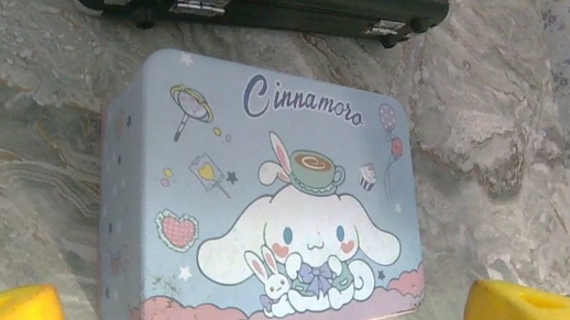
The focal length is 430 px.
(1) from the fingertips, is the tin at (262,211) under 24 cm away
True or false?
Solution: true
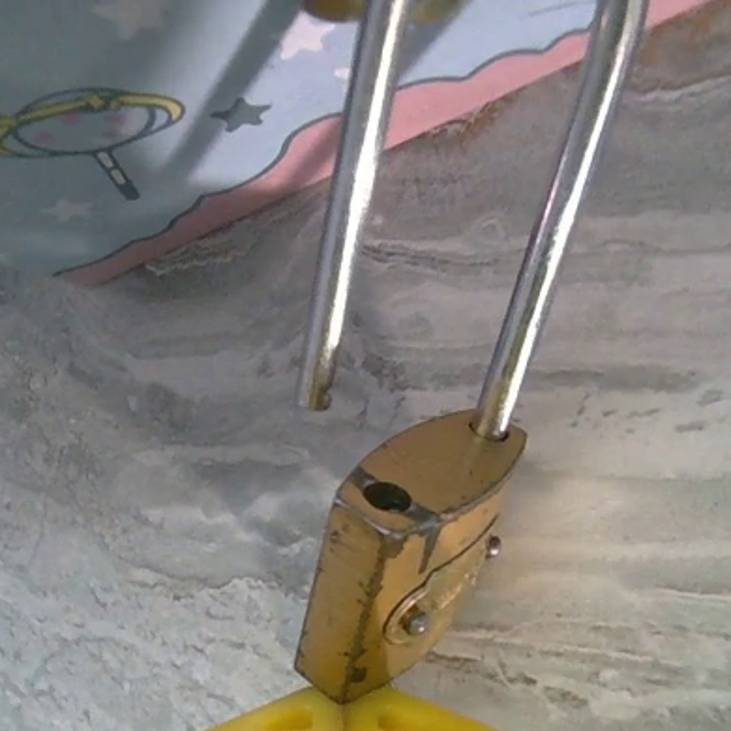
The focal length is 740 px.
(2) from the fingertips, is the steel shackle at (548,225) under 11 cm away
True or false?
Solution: true
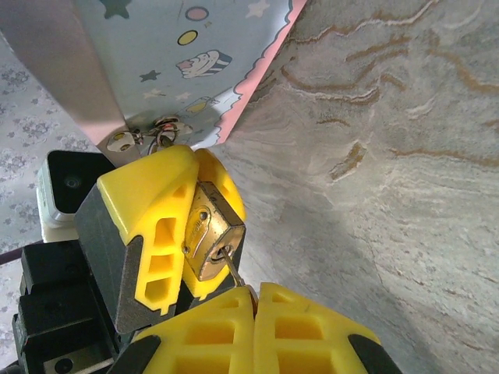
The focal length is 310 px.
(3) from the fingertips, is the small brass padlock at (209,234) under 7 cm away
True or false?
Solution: true
